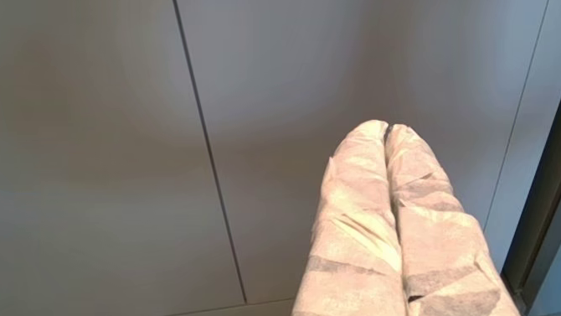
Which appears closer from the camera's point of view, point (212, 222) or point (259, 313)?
point (212, 222)

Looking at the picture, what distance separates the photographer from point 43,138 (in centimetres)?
74.9

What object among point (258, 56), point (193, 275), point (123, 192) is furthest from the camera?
point (193, 275)

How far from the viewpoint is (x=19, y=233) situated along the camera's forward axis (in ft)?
2.836

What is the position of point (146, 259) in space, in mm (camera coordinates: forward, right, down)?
(950, -223, 168)

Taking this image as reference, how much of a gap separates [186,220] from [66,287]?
10.06 inches

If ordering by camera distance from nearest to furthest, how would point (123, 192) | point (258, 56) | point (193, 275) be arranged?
1. point (258, 56)
2. point (123, 192)
3. point (193, 275)

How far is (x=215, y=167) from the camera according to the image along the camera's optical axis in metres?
0.821

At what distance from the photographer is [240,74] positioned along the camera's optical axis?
71.3 cm

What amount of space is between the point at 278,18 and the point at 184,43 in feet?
0.376

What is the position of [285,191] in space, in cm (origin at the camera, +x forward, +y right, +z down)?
(87.3, 0.7, 5.1)

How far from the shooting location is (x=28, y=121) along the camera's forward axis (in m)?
0.727

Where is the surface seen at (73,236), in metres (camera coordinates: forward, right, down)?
(0.886, -0.317, 0.120)

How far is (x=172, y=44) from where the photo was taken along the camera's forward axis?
67.4 centimetres

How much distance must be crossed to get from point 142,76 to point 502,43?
467 mm

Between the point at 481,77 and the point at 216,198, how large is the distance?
0.430 meters

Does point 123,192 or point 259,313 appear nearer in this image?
point 123,192

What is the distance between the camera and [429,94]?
769 millimetres

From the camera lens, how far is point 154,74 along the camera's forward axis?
2.296ft

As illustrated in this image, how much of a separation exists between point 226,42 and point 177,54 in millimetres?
60

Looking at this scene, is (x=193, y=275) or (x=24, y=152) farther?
(x=193, y=275)

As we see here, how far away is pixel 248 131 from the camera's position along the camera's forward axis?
781 millimetres

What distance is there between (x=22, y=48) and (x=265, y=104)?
0.289m
